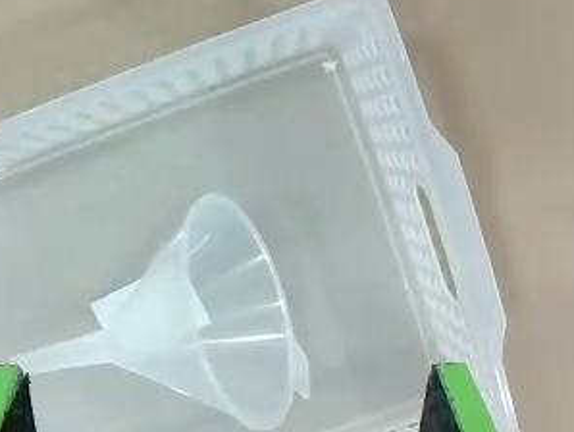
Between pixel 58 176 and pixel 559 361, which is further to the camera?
pixel 559 361

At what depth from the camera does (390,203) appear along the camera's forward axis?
0.340 m

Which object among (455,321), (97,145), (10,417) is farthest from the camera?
(97,145)

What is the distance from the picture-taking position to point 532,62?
33.7cm

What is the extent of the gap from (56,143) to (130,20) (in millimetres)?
69

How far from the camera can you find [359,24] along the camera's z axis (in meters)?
0.265

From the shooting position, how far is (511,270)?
1.148 feet

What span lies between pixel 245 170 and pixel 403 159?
0.259 ft

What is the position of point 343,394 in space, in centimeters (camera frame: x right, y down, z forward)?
(3.0, 9.1, 35.0)

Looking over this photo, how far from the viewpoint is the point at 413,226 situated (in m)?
0.319

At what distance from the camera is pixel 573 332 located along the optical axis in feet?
1.175

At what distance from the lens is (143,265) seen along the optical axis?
0.333m

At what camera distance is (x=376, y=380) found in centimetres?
35.1

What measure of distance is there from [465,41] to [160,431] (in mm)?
249

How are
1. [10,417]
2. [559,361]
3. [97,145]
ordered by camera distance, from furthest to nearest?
[559,361], [97,145], [10,417]

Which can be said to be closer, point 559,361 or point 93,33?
point 93,33

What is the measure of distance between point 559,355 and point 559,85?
0.143 m

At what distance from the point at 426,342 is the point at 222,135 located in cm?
14.6

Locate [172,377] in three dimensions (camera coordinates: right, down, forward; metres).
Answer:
(-0.057, 0.081, 0.342)

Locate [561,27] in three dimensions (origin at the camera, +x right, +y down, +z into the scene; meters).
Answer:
(0.144, -0.095, 0.336)

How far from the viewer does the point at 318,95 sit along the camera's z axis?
330 millimetres
